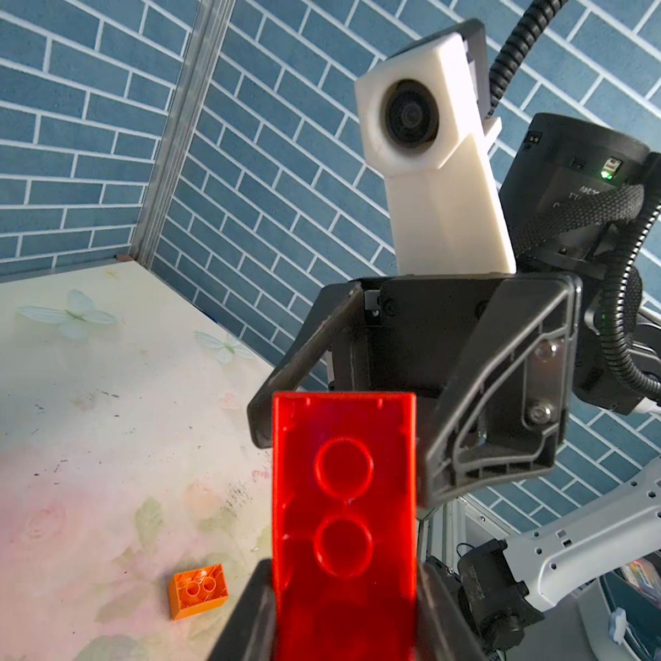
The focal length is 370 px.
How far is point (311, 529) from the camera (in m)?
0.077
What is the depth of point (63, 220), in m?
0.569
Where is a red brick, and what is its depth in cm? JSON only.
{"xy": [345, 503], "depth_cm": 7.8}
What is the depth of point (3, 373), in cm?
42.0
